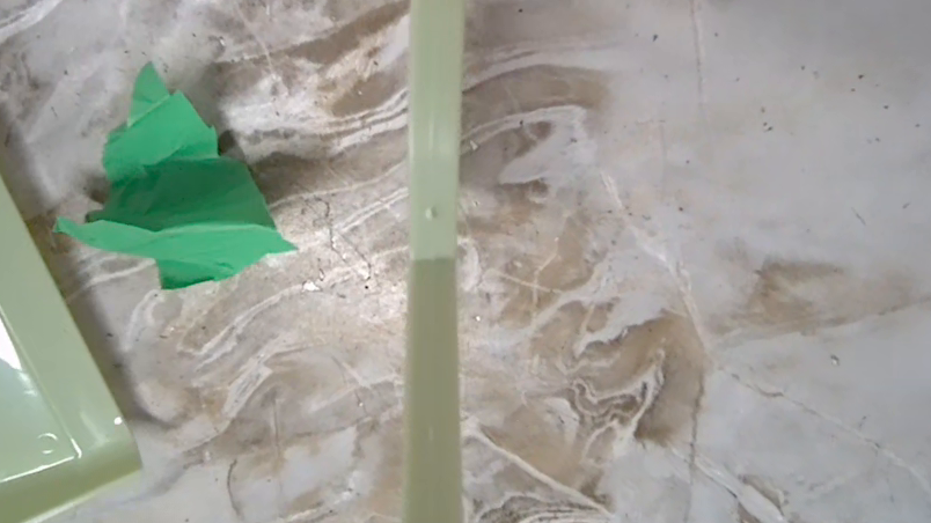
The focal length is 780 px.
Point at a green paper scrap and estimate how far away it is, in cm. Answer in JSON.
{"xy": [189, 215], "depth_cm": 22.0}
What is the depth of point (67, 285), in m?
0.244
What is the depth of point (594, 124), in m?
0.224
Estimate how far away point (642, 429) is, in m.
0.254
